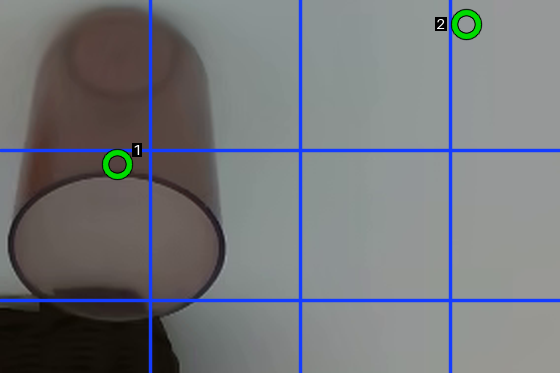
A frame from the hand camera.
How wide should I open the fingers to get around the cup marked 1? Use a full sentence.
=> Side to side, the width of the cup marked 1 is about 0.064 metres.
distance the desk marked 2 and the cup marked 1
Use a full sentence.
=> A straight line from the desk marked 2 to the cup marked 1 would be 0.155 metres long.
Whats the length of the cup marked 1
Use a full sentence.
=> At full length, the cup marked 1 measures close to 0.111 metres.
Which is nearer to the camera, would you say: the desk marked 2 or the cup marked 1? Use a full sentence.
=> Comparing the desk marked 2 and the cup marked 1, the smaller distance from the camera belongs to the cup.
